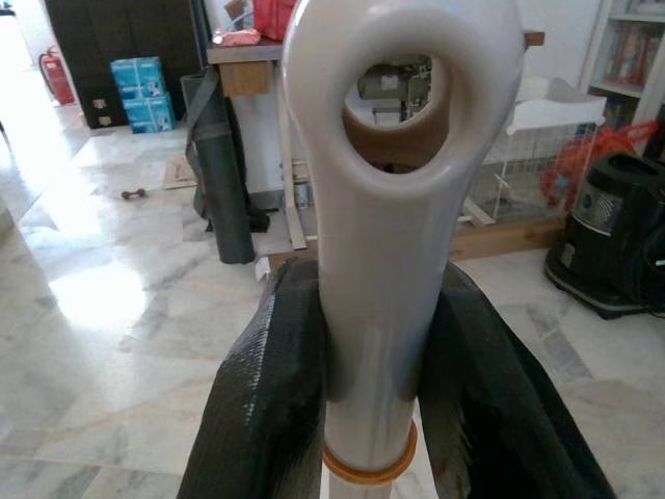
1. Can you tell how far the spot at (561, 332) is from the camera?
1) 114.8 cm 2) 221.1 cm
1) 114.8 cm
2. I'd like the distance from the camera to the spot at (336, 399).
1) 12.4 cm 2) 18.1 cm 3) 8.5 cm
3) 8.5 cm
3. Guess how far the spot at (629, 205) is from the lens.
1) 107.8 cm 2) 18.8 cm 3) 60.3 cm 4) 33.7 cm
1) 107.8 cm
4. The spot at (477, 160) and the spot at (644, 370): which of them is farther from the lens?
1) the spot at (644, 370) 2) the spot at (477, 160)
1) the spot at (644, 370)
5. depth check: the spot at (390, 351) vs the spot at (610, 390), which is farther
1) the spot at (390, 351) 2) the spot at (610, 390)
2) the spot at (610, 390)
